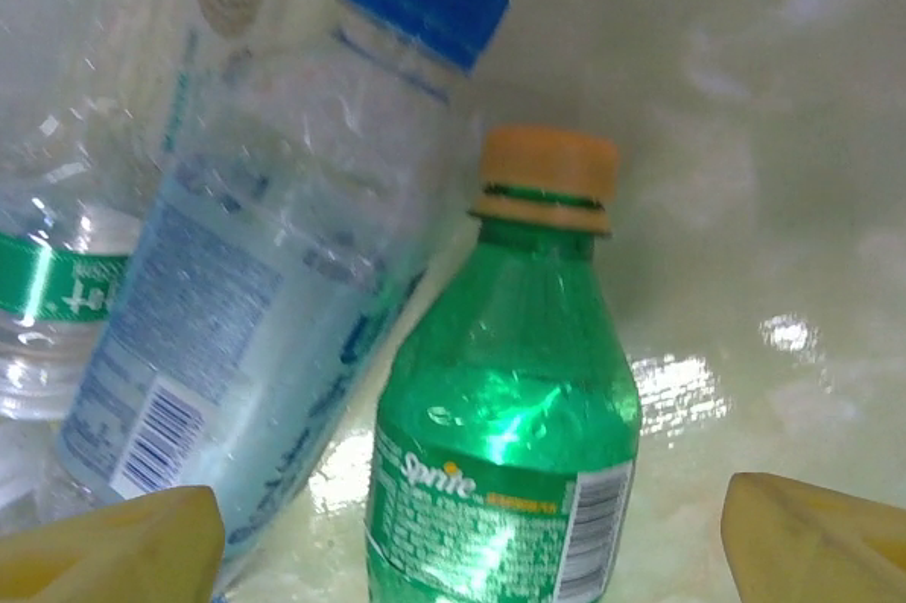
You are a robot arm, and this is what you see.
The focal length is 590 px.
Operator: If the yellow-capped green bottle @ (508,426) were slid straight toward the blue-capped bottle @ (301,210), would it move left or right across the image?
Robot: left
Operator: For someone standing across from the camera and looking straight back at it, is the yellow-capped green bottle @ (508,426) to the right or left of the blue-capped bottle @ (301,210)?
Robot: left
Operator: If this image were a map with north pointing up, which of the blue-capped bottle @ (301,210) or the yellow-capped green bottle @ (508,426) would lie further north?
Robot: the blue-capped bottle
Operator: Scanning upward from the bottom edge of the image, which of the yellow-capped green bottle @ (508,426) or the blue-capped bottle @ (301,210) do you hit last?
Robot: the blue-capped bottle
